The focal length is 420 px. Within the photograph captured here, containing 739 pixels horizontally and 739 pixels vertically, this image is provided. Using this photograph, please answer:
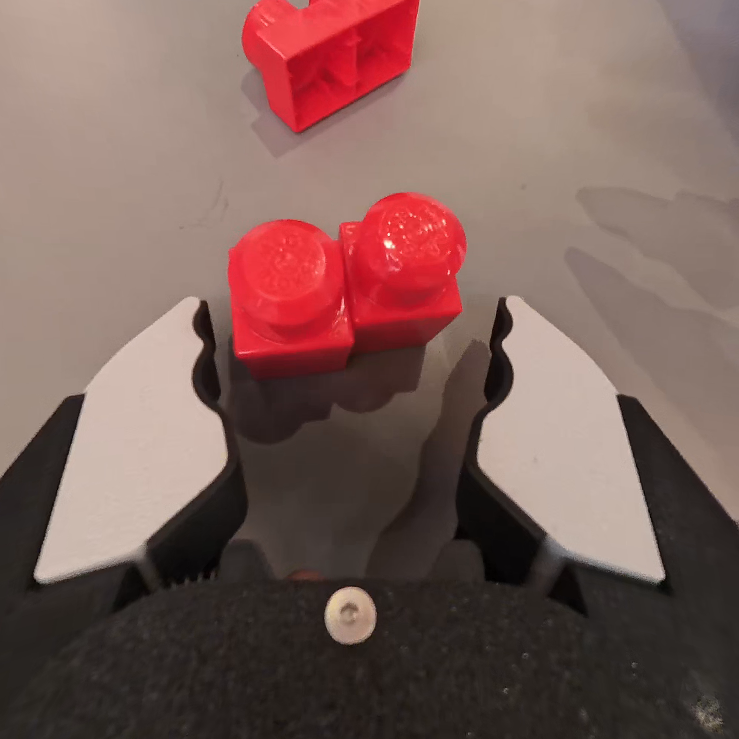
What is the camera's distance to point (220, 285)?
0.148 metres

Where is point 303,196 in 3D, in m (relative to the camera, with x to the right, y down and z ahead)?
(-0.026, -0.069, 0.158)

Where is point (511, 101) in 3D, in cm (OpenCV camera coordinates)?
(6.5, -12.2, 17.9)

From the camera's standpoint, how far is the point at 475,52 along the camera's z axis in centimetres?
18.2

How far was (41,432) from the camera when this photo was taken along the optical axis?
7.7 centimetres

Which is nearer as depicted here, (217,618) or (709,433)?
(217,618)

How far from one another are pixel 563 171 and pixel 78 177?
0.197m

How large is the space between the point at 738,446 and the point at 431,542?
4.77 inches

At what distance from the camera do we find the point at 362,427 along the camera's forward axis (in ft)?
0.479

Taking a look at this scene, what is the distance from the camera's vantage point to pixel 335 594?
0.178 feet

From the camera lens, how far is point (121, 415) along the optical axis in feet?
0.265

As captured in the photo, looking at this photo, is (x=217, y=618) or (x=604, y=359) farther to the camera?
(x=604, y=359)

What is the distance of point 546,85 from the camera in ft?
0.602

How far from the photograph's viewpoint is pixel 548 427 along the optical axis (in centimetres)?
8.1

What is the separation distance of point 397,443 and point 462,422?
25mm

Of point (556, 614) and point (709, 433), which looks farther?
point (709, 433)

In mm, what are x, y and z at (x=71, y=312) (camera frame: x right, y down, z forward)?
(-102, -20, 139)

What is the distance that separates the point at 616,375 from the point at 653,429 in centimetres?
9.0

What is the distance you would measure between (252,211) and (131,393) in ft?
0.312

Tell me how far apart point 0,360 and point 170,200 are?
77 millimetres

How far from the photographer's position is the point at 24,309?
5.39 inches
